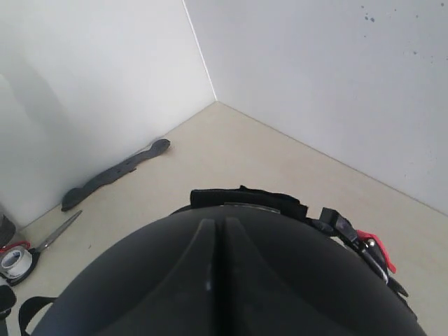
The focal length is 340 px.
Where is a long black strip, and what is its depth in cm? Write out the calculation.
Pixel: (115, 175)
Edge pixels: (61, 205), (168, 140)
Apparent size = √((168 - 61)² + (205 - 140)²) = 125 px
True size ≈ 28.7 cm
Depth = focal length × true size / apparent size = 340 × 28.7 / 125 = 78.1 cm
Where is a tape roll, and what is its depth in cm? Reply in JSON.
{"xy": [15, 260], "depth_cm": 66.4}
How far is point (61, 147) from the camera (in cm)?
76.8
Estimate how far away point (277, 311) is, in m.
0.067
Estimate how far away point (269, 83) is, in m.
0.728
